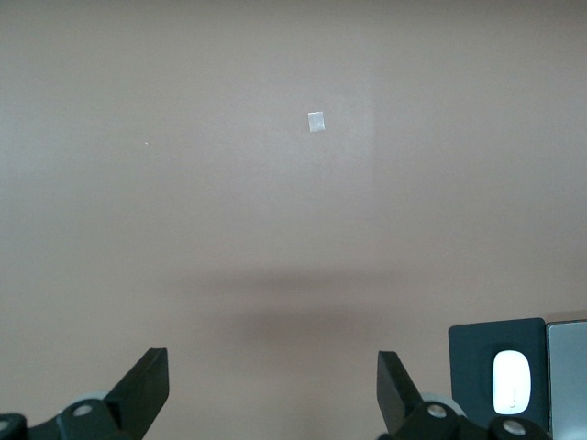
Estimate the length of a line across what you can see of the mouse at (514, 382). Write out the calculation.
True size ≈ 6.0 cm
Edges: (492, 382), (530, 382)
Size in pixels = 530 - 492 = 38 px
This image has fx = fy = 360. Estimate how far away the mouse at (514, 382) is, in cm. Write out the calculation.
Depth = focal length · true size / size in pixels = 360 · 6.0 / 38 = 56.8 cm
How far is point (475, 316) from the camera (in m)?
0.589
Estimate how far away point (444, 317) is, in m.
0.590
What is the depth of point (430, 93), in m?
0.556
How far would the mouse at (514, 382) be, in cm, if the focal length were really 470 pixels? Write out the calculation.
Depth = focal length · true size / size in pixels = 470 · 6.0 / 38 = 74.2 cm
